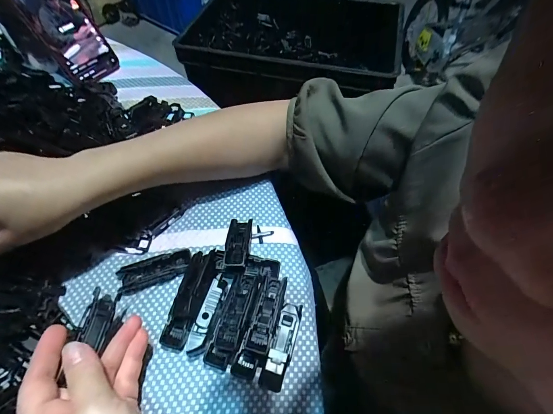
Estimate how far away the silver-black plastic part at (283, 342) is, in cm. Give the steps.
Edges: (295, 305), (268, 390)
Physical span: about 7.3 cm
Span in the image = sqrt((295 - 268)^2 + (390 - 305)^2) = 89 px
Focal length: about 300 px
Distance = focal length * physical span / span in the image = 300 * 7.3 / 89 = 24.6 cm
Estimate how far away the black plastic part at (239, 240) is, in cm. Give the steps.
Edges: (235, 219), (228, 266)
Physical span: about 4.7 cm
Span in the image = sqrt((235 - 228)^2 + (266 - 219)^2) = 48 px
Distance = focal length * physical span / span in the image = 300 * 4.7 / 48 = 29.4 cm
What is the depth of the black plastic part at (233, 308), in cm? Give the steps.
Edges: (248, 260), (213, 367)
Physical span: about 9.7 cm
Span in the image = sqrt((248 - 213)^2 + (367 - 260)^2) = 113 px
Distance = focal length * physical span / span in the image = 300 * 9.7 / 113 = 25.8 cm
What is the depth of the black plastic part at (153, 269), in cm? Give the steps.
Edges: (118, 279), (191, 255)
Physical span: about 7.1 cm
Span in the image = sqrt((191 - 118)^2 + (279 - 255)^2) = 77 px
Distance = focal length * physical span / span in the image = 300 * 7.1 / 77 = 27.7 cm
